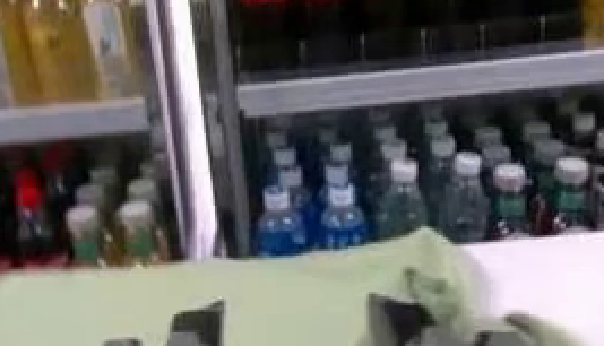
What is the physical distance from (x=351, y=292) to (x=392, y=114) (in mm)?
790

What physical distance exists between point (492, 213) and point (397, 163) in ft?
0.472

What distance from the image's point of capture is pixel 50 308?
37.3 centimetres

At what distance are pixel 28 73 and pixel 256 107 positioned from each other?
0.288 meters

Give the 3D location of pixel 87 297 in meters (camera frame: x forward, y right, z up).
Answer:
(0.379, -0.111, -0.064)

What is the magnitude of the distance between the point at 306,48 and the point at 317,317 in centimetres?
60.0

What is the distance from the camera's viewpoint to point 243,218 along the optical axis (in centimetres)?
91.6

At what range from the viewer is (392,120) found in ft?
3.687

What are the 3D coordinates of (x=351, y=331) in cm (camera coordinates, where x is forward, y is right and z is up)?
(33.5, 2.2, -7.1)

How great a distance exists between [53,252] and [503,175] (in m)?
0.592

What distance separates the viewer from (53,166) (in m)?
1.057

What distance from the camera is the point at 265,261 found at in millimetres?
393

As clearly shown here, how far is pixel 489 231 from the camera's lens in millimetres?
986

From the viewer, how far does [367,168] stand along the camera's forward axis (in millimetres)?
1051

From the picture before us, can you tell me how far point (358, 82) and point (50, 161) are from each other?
47.8 cm

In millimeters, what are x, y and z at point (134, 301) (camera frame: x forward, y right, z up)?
(371, -84, -64)

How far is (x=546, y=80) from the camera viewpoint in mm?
892

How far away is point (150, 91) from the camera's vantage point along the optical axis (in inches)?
31.96
